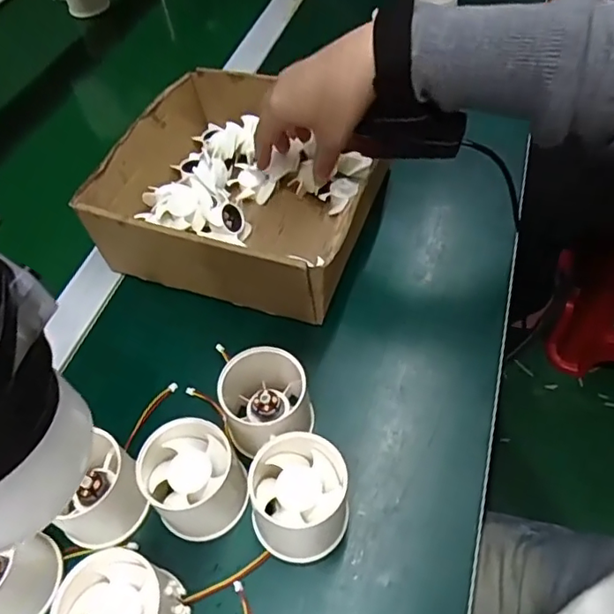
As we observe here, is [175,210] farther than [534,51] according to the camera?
Yes

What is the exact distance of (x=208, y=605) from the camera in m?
0.31

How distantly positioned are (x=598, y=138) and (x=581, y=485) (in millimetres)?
945

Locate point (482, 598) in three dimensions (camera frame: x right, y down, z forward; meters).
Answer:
(0.156, 0.259, 0.499)

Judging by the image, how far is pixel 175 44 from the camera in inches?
53.46

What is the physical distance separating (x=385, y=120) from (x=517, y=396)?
3.097ft

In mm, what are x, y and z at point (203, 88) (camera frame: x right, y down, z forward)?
(-96, -202, 518)

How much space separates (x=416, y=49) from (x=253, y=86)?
0.679 ft

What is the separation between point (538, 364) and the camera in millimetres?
1196

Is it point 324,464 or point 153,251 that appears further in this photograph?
point 153,251

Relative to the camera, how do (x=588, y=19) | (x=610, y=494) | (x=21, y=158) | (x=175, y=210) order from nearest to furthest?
(x=588, y=19), (x=175, y=210), (x=610, y=494), (x=21, y=158)

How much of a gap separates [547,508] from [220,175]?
37.47 inches

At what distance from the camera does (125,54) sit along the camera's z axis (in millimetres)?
1314

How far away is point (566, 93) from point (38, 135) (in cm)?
134.9

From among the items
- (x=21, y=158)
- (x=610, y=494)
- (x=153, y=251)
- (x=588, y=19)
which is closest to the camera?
(x=588, y=19)

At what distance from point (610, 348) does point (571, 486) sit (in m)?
0.28

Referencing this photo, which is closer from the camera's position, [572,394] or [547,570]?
[547,570]

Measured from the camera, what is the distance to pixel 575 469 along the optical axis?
110.6cm

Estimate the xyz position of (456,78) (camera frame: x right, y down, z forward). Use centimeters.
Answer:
(8.9, -13.6, 33.5)

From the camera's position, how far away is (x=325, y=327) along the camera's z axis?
1.345 ft

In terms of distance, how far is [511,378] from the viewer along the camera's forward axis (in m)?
1.19

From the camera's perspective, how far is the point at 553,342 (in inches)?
47.32

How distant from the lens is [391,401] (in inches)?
14.58
